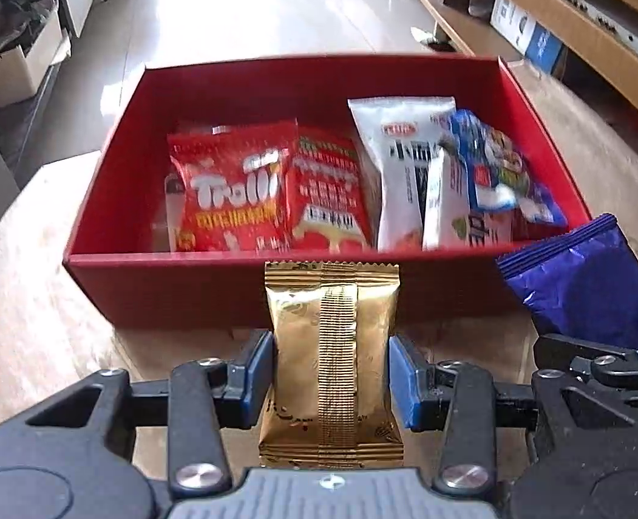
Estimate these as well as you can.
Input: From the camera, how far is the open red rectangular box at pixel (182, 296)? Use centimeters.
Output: 22
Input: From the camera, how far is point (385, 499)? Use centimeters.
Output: 6
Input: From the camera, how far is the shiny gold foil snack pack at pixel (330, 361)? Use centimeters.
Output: 15
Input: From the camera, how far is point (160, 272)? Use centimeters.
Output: 20
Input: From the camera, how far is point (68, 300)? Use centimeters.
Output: 26
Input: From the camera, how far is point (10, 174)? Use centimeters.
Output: 48
